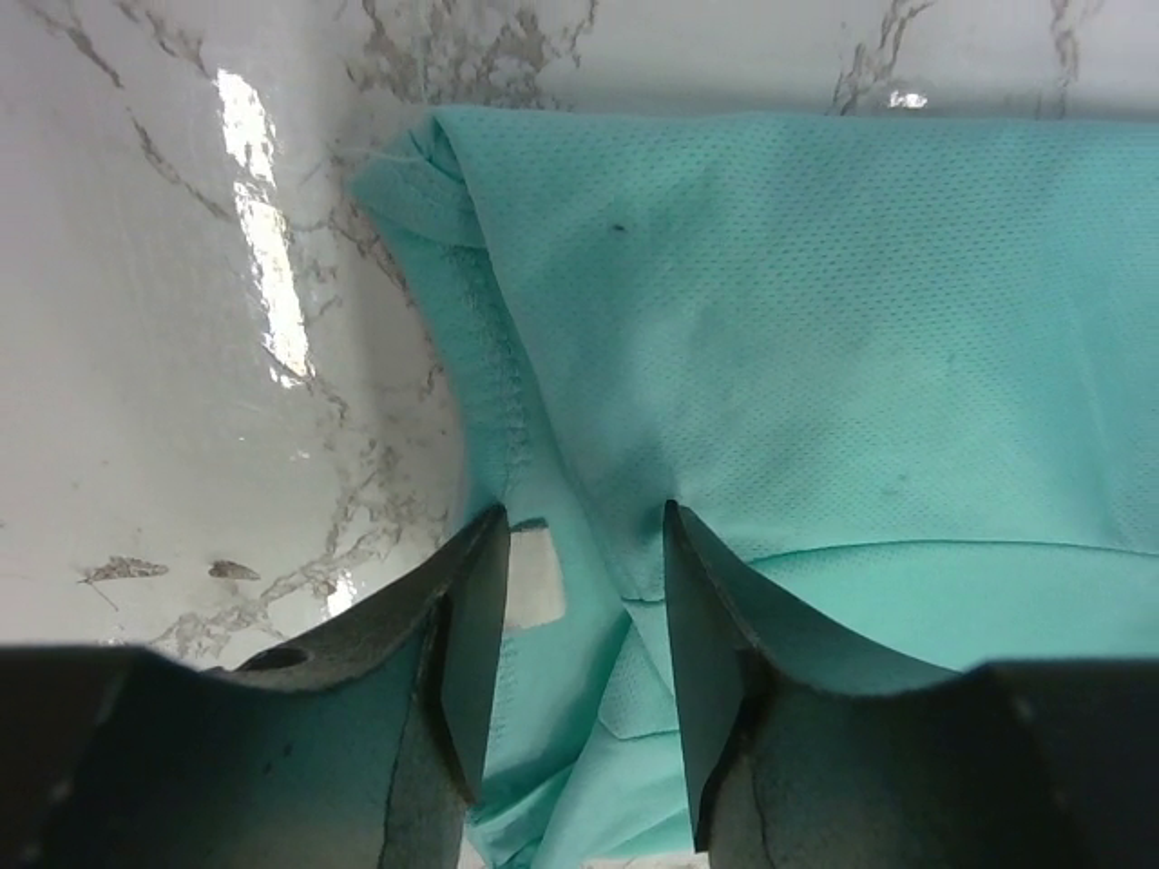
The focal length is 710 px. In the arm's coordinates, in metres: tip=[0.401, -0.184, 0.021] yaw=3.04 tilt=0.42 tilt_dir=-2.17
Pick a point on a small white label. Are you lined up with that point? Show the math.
Small white label: pixel (536, 601)
Where the gripper would land: (577, 514)
Gap right in the image ≈ -0.009 m
Gap up in the image ≈ -0.026 m
Image right, in the arm's axes = (cos(yaw), sin(yaw)) = (cos(3.04), sin(3.04)) = (-0.995, 0.101)
Image up, in the arm's axes = (-sin(yaw), cos(yaw)) = (-0.101, -0.995)
Move = gap right × image right + gap up × image up = -0.009 × (-0.995, 0.101) + (-0.026) × (-0.101, -0.995) = (0.012, 0.025) m
New position = tip + move = (0.401, -0.184) + (0.012, 0.025) = (0.413, -0.159) m
Distance to move = √(0.012² + 0.025²) = 0.028 m
Lined up (within 0.02 m)? 0.028 ≥ 0.02, so no
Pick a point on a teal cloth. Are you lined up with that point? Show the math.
Teal cloth: pixel (862, 339)
Where the gripper would land: (577, 514)
Gap right in the image ≈ 0.054 m
Gap up in the image ≈ 0.039 m
Image right, in the arm's axes = (cos(yaw), sin(yaw)) = (cos(3.04), sin(3.04)) = (-0.995, 0.101)
Image up, in the arm's axes = (-sin(yaw), cos(yaw)) = (-0.101, -0.995)
Move = gap right × image right + gap up × image up = 0.054 × (-0.995, 0.101) + 0.039 × (-0.101, -0.995) = (-0.058, -0.033) m
New position = tip + move = (0.401, -0.184) + (-0.058, -0.033) = (0.343, -0.217) m
Distance to move = √((-0.058)² + (-0.033)²) = 0.067 m
Lined up (within 0.02 m)? 0.067 ≥ 0.02, so no
